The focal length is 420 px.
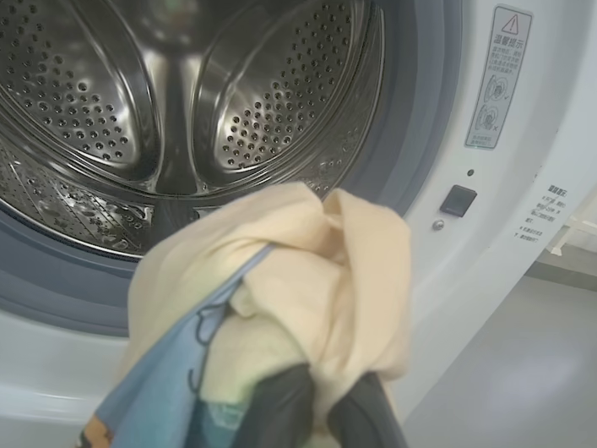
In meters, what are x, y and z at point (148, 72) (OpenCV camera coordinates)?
(-0.175, -0.176, 0.506)

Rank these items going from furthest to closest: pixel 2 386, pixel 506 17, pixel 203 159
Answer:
pixel 203 159 > pixel 2 386 > pixel 506 17

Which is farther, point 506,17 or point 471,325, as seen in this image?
point 471,325

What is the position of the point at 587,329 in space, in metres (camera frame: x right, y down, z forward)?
(0.883, 0.322, 1.200)

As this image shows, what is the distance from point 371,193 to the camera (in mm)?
282

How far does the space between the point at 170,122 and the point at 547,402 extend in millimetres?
937

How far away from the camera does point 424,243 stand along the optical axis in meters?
0.31

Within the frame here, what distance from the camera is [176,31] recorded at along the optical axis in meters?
0.49

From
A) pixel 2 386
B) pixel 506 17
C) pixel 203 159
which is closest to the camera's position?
pixel 506 17

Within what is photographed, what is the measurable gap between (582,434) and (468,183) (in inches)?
33.63

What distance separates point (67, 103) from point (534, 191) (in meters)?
0.49

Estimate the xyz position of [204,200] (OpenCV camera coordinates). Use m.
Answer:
(-0.126, -0.030, 0.577)

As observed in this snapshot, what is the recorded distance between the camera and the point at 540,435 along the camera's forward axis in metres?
0.78

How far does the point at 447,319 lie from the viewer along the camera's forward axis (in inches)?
13.26

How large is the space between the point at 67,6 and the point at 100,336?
0.35 metres

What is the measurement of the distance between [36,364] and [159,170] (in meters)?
0.33

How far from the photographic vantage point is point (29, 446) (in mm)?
306

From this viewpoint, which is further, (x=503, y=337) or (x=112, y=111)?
(x=503, y=337)

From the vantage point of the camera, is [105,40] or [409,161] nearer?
[409,161]

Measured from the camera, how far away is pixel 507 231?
0.29 metres

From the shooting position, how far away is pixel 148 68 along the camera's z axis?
50.4cm

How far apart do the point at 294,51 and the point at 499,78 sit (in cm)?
33.1

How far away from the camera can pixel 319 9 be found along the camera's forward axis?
1.640 ft
